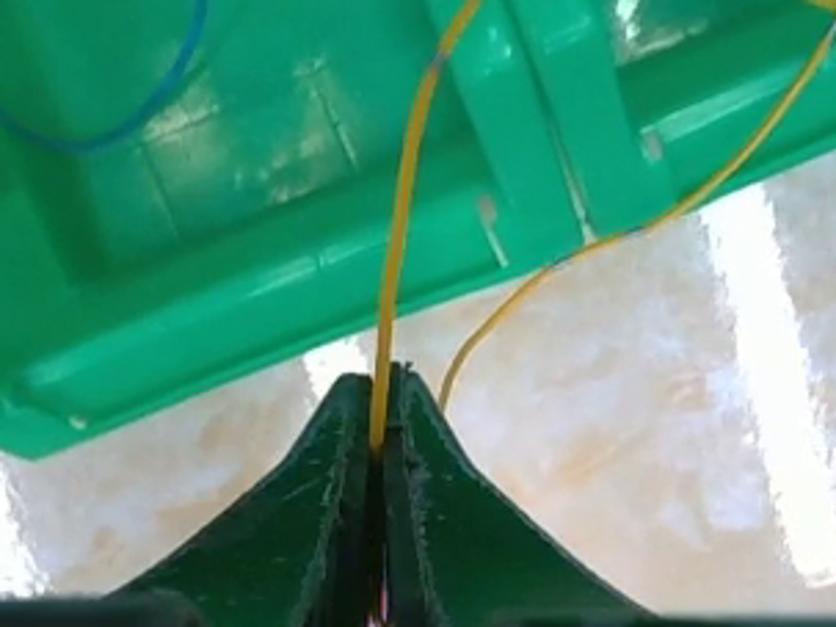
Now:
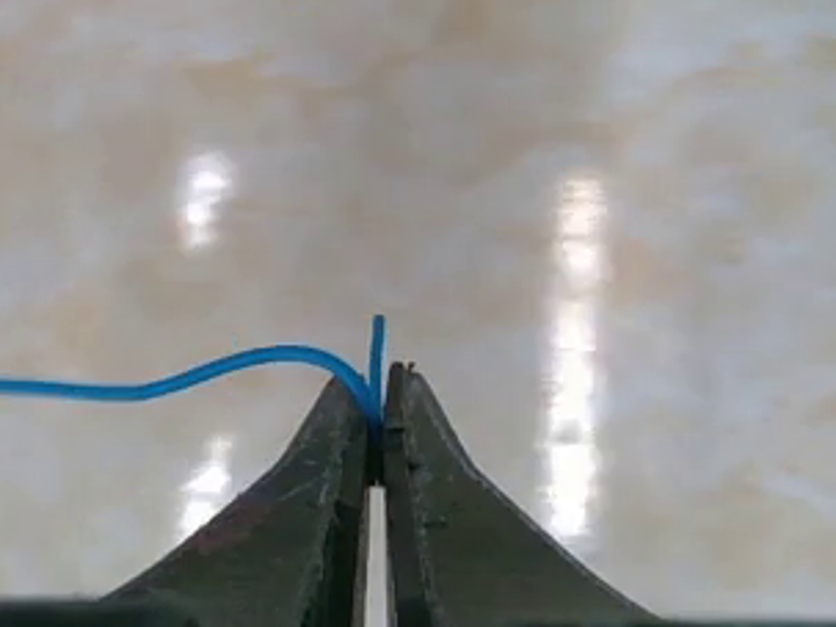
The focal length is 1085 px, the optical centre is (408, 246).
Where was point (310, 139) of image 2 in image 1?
out of view
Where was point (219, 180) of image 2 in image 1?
out of view
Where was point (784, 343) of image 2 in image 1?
out of view
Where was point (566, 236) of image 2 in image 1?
out of view
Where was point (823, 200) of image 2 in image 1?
out of view
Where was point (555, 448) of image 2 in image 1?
out of view
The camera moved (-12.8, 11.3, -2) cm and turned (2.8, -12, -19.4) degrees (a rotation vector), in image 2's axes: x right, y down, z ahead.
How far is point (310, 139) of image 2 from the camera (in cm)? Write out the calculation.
Same point in image 1: out of view, so can't triangulate
Estimated depth ≈ 32.1 cm
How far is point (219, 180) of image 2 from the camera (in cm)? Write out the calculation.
Same point in image 1: out of view, so can't triangulate
Estimated depth ≈ 33.2 cm
